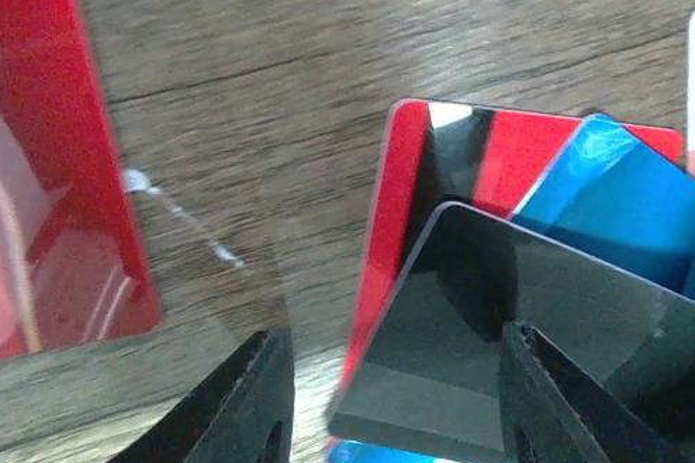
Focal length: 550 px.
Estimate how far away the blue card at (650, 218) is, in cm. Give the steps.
Real size ≈ 2.1 cm
Edge pixels: (617, 264), (683, 174)
Apparent size = sqrt((683 - 617)^2 + (264 - 174)^2) = 112 px
Distance from the camera = focal length * real size / apparent size = 550 * 2.1 / 112 = 10.3 cm
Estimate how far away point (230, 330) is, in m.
0.093
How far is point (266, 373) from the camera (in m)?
0.078
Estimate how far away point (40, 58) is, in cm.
7.0
